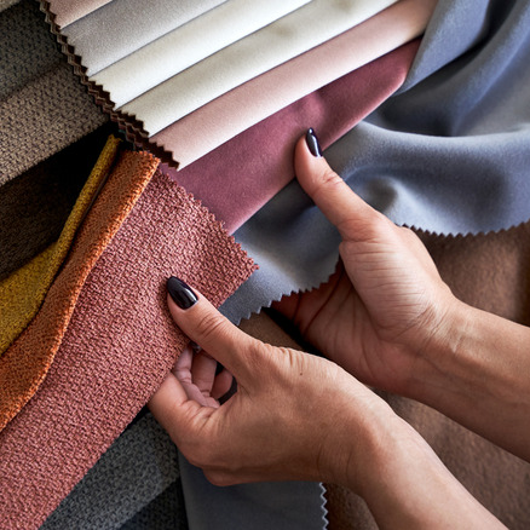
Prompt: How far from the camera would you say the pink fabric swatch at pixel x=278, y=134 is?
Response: approx. 47.1cm

